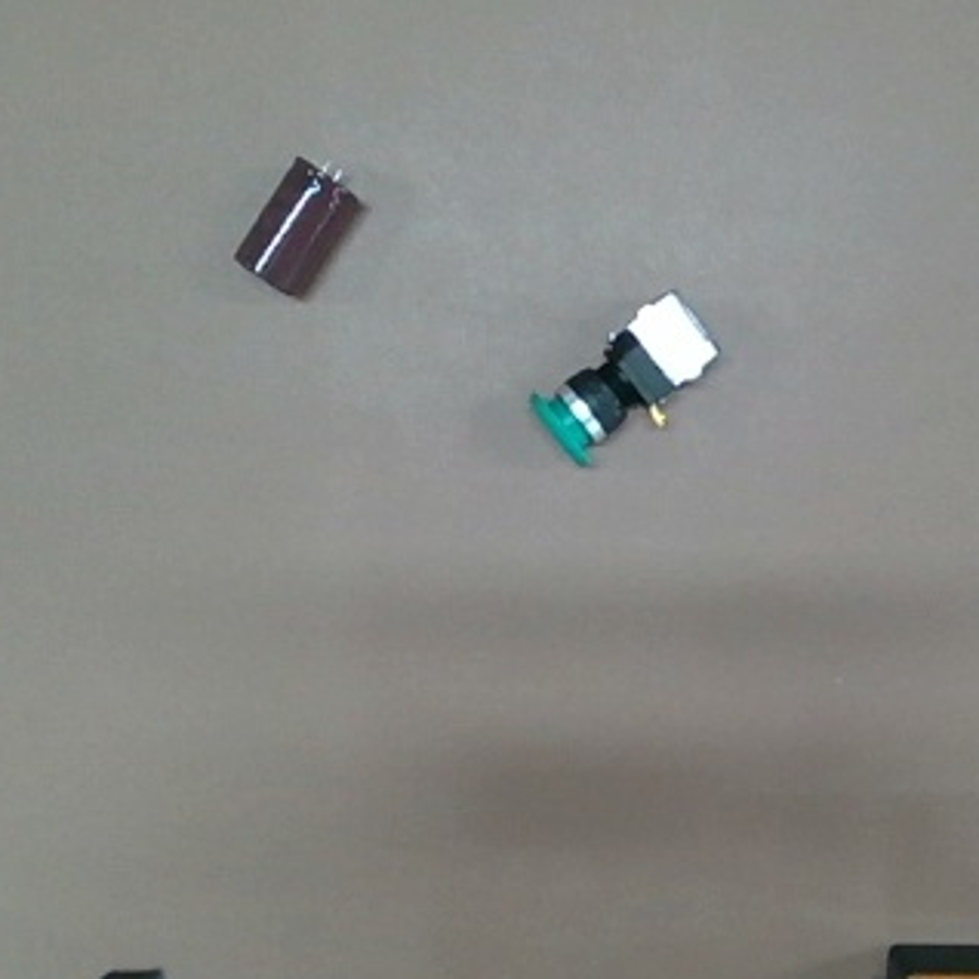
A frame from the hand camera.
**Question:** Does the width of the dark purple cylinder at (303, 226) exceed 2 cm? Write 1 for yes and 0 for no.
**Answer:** 1

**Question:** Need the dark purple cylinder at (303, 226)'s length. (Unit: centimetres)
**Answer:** 5.3

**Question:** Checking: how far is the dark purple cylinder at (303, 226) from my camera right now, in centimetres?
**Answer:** 49.3

